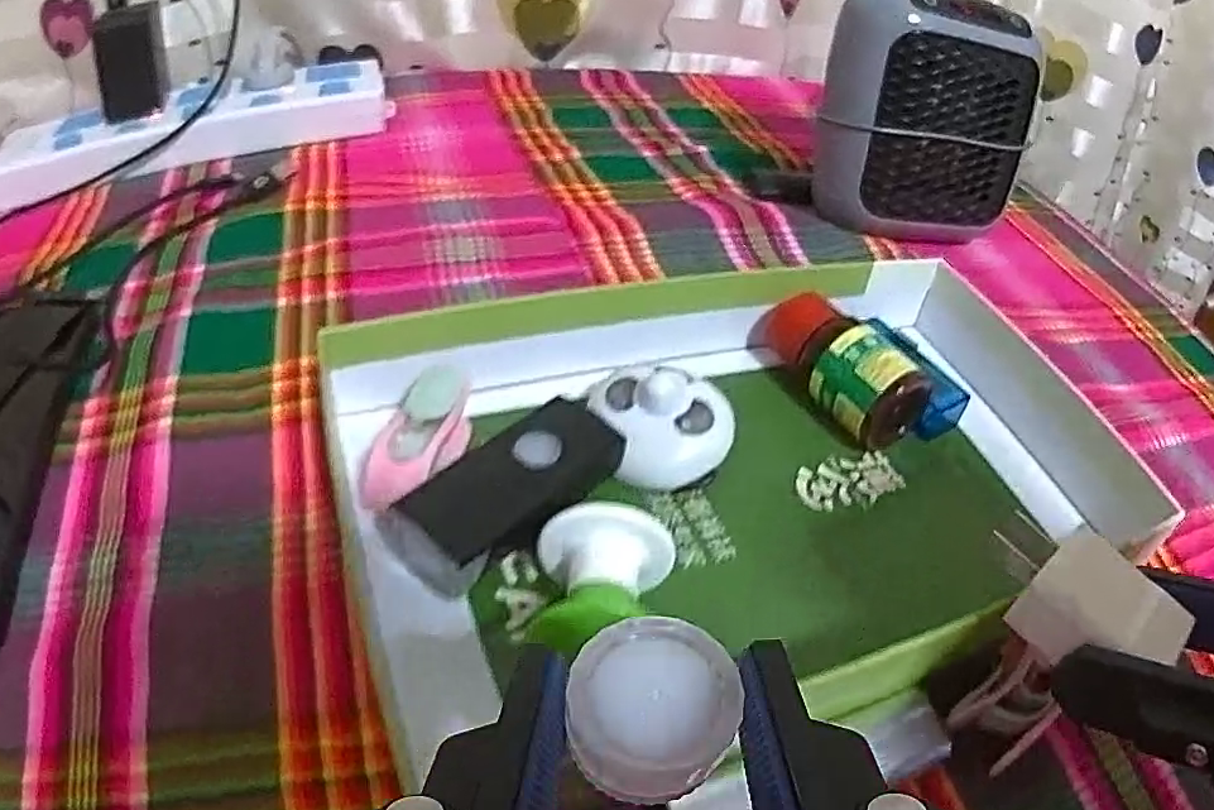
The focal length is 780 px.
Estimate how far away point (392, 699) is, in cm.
14.9
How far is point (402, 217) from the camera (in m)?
0.328
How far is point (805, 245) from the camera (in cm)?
35.5
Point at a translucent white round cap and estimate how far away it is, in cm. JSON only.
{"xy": [652, 719], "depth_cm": 10.9}
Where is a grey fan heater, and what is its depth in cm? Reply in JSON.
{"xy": [929, 110], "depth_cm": 31.9}
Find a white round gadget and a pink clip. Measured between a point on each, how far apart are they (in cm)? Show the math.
White round gadget: pixel (662, 429), depth ≈ 22.5 cm
Pink clip: pixel (420, 439), depth ≈ 20.6 cm
Gap in the image plane ≈ 6.6 cm
Depth gap = 22.5 - 20.6 = 1.9 cm
Straight-line distance = sqrt(gap in the image plane^2 + depth gap^2) = sqrt(6.6^2 + 1.9^2) = 6.9 cm
